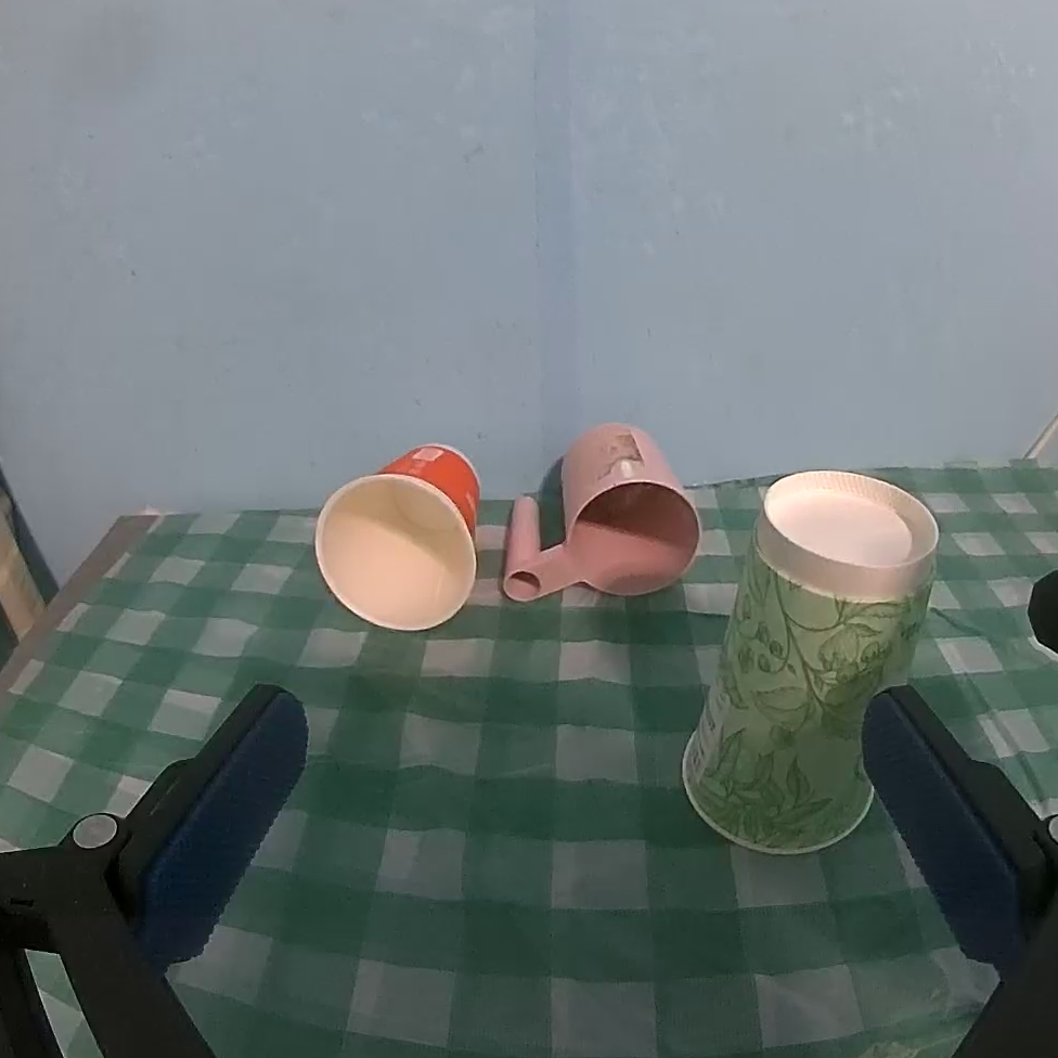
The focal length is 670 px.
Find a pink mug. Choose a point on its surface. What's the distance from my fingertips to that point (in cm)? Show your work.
Where the fingertips would meet: at (578, 666), depth ≈ 13.1 cm
Pink mug: at (630, 513), depth ≈ 42.5 cm
Forward = object depth - fingertip depth = 42.5 - 13.1 = 29.4 cm
Right of the fingertips ≈ 3.2 cm
Down from the fingertips ≈ -2.2 cm
Straight-line distance = sqrt(forward^2 + right^2 + down^2) = sqrt(29.4^2 + 3.2^2 + (-2.2)^2) = 29.7 cm
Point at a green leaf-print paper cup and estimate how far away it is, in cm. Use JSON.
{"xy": [829, 611], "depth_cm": 18.4}
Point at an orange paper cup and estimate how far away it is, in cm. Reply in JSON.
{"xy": [396, 538], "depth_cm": 37.2}
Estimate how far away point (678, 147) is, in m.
0.381
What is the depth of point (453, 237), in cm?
39.8
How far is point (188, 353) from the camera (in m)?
0.412
